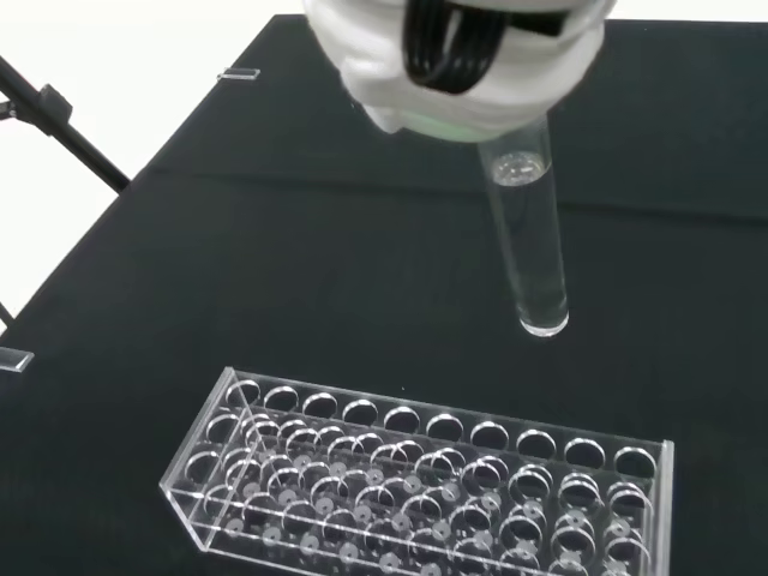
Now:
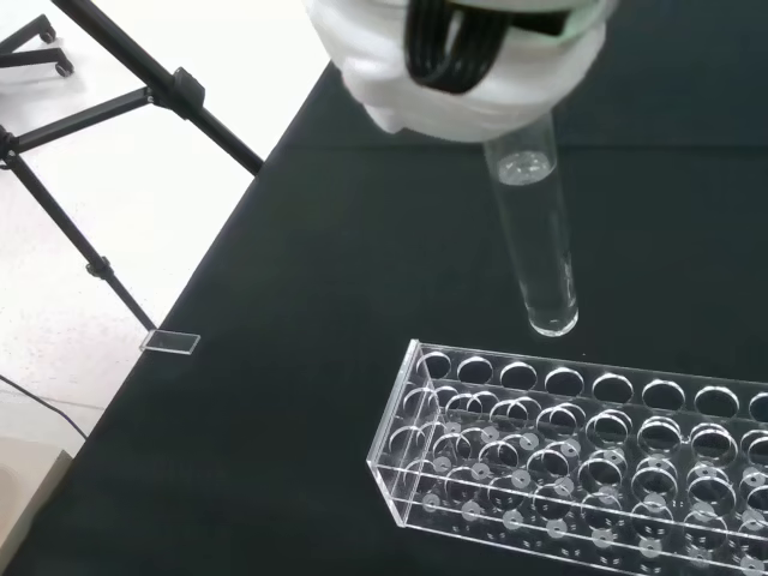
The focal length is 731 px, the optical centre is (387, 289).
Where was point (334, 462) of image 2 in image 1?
[146, 487]
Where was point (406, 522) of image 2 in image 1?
[208, 547]
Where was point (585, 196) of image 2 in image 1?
[427, 240]
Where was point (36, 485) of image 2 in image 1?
out of view
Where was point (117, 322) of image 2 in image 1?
out of view
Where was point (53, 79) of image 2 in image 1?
out of view
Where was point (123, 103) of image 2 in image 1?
out of view
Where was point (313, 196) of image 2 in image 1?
[172, 220]
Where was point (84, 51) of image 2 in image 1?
out of view
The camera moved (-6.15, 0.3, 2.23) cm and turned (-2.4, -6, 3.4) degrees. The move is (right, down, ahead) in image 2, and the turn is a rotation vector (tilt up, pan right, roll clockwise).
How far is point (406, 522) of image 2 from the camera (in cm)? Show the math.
Match in image 1: (208, 547)
Lens distortion: small
Without the rotation = (208, 547) rotated by (2.4, 6, -3.4) degrees = (303, 516)
Parallax in x = 303 - 406 = -103 px
Pixels from centre = 303 - 387 = -84 px
Depth = (focal length × move right - pixels from centre × move ahead) / parallax = (731 × (-6.15) - (-84) × 2.23) / (-103) = (-4495.65 - (-187.32)) / (-103) = -4308.33 / (-103) = 41.8 cm
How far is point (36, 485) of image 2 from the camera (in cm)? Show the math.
Match in image 1: out of view, so can't triangulate
Depth ≈ 49.9 cm
